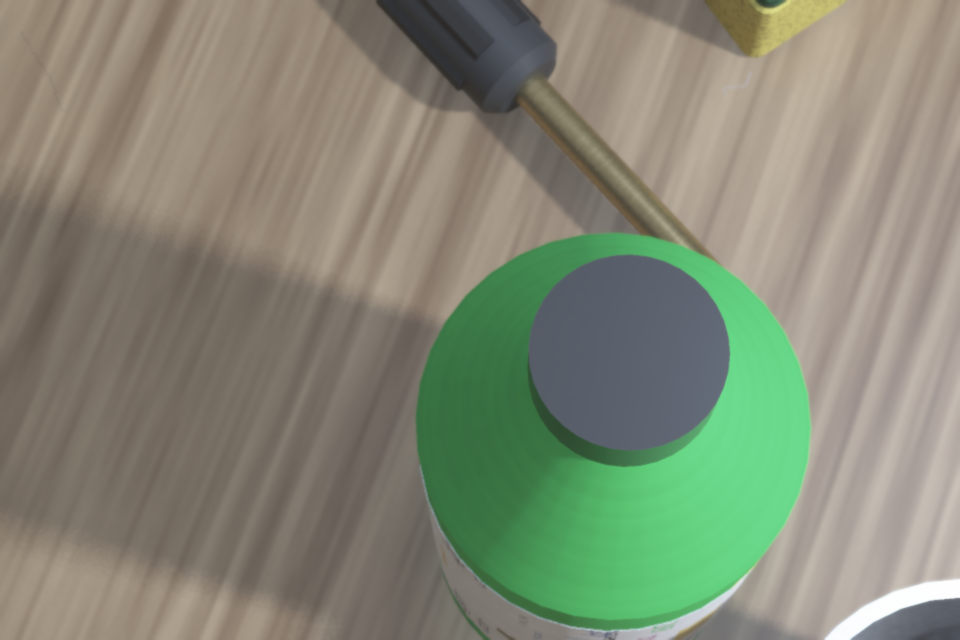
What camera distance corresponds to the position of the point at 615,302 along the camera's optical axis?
32.2cm

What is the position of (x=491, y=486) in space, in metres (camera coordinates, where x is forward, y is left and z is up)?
(0.352, -0.002, -0.027)

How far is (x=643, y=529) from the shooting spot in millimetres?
346

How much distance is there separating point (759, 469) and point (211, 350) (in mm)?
177

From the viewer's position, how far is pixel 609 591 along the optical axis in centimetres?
35.6

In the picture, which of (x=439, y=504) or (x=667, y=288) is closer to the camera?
(x=667, y=288)

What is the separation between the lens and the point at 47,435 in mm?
489

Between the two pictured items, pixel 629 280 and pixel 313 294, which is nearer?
pixel 629 280

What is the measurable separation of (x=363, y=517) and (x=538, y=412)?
0.160m

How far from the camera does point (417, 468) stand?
48.6 centimetres

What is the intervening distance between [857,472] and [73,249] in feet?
0.612

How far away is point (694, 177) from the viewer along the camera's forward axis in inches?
19.78

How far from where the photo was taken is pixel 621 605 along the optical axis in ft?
1.176

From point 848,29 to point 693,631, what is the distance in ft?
0.528

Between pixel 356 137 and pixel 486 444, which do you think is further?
pixel 356 137

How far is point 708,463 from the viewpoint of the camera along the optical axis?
34.2 cm

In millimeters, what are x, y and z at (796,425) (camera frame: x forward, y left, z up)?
(364, -53, -18)
